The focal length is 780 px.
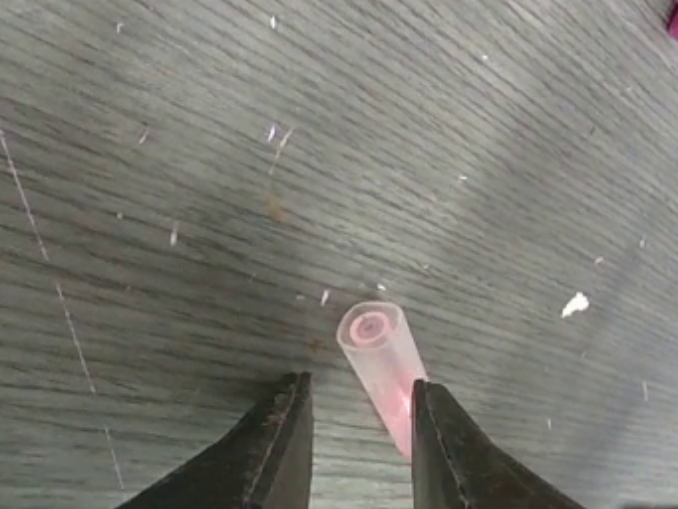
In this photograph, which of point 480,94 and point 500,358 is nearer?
point 480,94

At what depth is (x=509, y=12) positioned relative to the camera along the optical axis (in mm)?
147

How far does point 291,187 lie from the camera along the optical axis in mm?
133

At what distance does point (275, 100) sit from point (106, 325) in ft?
0.143

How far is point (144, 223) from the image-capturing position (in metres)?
0.119

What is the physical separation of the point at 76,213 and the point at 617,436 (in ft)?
0.631

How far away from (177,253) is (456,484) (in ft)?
0.192

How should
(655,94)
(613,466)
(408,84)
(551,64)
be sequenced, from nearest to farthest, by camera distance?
1. (408,84)
2. (551,64)
3. (655,94)
4. (613,466)

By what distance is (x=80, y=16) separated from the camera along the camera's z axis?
103mm

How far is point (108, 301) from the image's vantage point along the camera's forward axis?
0.120m

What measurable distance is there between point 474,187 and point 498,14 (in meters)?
0.034

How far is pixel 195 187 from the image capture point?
4.80 inches

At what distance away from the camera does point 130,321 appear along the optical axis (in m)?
0.124

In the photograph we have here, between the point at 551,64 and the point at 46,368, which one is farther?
the point at 551,64

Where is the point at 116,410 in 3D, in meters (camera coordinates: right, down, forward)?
(-0.037, 0.026, 0.128)

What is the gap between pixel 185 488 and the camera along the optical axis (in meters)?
0.090

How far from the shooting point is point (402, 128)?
142 millimetres

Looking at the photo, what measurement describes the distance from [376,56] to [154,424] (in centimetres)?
7.3

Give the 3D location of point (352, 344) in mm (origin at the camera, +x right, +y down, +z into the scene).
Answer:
(3, 18, 150)

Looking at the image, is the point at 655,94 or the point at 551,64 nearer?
the point at 551,64

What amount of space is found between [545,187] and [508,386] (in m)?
0.053

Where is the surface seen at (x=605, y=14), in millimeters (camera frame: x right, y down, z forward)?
(55, -50, 163)

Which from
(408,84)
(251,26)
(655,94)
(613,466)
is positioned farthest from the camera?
(613,466)
